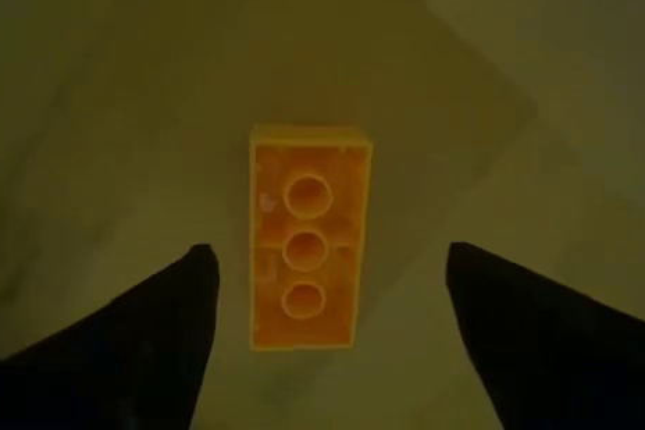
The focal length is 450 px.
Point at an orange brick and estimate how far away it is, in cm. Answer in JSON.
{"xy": [310, 160], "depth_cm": 11.5}
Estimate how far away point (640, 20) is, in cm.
14.2
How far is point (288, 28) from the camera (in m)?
0.130
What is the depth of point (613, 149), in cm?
15.7
